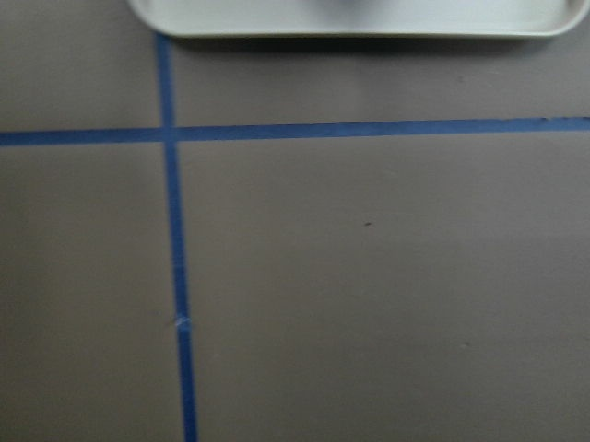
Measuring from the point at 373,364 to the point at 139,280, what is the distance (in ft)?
0.595

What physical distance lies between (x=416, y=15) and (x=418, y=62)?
31 mm

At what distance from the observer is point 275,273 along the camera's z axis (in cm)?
31.0

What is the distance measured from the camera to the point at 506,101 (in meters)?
0.303

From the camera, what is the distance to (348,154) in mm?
304

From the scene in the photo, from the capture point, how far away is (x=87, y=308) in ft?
1.010

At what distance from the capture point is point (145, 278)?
0.307 metres

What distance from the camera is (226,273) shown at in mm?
309

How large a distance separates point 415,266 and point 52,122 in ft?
0.903

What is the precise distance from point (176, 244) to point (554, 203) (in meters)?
0.275

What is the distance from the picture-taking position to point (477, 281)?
0.315 m

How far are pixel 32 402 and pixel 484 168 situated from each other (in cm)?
37.0

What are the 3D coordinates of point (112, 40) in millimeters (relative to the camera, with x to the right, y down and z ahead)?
(-124, -125, 292)

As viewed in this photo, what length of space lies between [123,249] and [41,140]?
0.306 feet

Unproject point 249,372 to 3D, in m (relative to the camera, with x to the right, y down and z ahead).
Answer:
(-0.034, 0.110, 0.315)

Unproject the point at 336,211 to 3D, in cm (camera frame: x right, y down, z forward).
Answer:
(3.0, -0.9, 30.7)

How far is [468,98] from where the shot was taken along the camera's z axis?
0.303 m

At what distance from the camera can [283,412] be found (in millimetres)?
319
